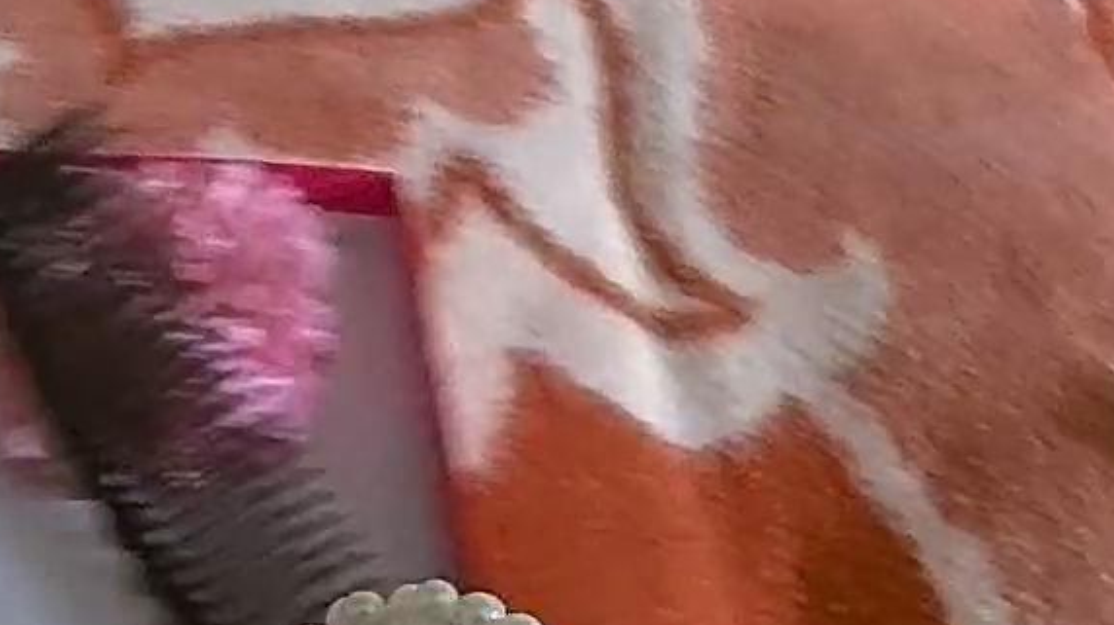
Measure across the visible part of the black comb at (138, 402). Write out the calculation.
Actual span ≈ 3.9 cm
Edges: (65, 449), (215, 354)
Span in the image = √((215 - 65)² + (449 - 354)²) = 178 px
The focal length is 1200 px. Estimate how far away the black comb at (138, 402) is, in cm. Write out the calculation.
Depth = focal length · actual span / span in the image = 1200 · 3.9 / 178 = 26.3 cm
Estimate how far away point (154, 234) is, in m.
0.257
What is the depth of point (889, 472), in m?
0.353
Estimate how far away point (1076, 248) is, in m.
0.424
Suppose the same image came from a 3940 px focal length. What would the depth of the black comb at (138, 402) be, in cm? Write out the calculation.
Depth = focal length · actual span / span in the image = 3940 · 3.9 / 178 = 86.3 cm
